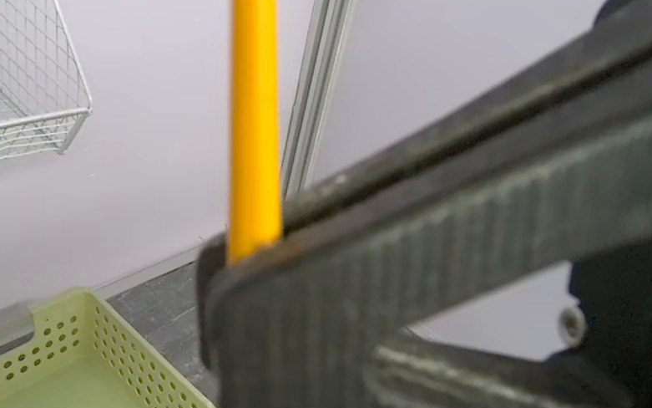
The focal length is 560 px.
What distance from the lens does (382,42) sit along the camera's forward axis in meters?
0.768

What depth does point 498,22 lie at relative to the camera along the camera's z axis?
0.676m

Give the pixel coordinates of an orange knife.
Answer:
(251,79)

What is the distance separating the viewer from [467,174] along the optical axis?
0.053 m

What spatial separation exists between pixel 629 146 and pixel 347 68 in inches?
30.39

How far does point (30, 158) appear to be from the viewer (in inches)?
21.57

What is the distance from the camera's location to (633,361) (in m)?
0.081

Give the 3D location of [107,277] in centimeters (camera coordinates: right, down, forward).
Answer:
(-28.5, 9.0, 69.7)

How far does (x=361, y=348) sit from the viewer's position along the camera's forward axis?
5.3 centimetres

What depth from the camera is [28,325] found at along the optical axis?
49.7cm

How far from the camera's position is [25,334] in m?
0.497

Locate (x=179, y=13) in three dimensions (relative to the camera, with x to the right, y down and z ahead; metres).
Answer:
(-0.160, -0.182, 0.624)

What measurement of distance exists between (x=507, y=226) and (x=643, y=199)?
1.1 cm
